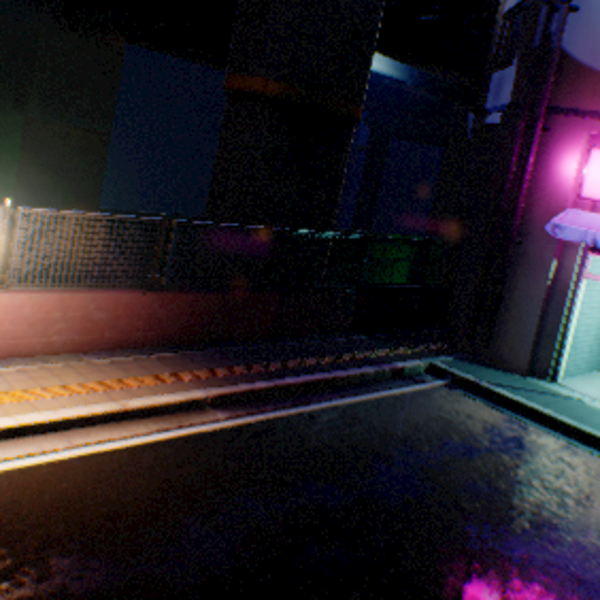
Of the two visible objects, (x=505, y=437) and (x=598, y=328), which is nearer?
(x=505, y=437)

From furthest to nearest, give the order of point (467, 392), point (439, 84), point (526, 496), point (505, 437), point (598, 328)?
point (439, 84), point (598, 328), point (467, 392), point (505, 437), point (526, 496)

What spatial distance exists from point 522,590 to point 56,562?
4665mm

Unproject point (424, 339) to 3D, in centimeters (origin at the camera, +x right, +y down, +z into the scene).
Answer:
(302, 88, 1624)

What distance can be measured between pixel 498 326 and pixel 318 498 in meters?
8.07

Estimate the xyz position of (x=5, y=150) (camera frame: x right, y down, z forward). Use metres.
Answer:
(-9.41, -4.93, 22.25)

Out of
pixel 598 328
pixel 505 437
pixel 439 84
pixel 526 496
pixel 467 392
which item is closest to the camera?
pixel 526 496

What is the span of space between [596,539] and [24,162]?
2047 cm

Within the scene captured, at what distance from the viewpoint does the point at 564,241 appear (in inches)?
559

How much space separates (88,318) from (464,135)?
4075cm

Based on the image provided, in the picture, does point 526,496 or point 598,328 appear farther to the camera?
point 598,328

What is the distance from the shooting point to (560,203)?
45.8 ft

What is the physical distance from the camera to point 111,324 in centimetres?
1122

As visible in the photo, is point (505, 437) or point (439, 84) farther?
point (439, 84)

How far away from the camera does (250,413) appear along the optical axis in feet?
34.7

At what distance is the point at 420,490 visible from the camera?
9.18 m

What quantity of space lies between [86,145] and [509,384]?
17018 millimetres

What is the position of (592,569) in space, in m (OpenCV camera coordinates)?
(3.43, 3.09, 8.05)

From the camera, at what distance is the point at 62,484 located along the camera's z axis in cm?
781

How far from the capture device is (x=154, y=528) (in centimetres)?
731

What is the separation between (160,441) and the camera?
9189 millimetres

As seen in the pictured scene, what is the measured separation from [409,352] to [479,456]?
4460mm

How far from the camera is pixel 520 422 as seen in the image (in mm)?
12481
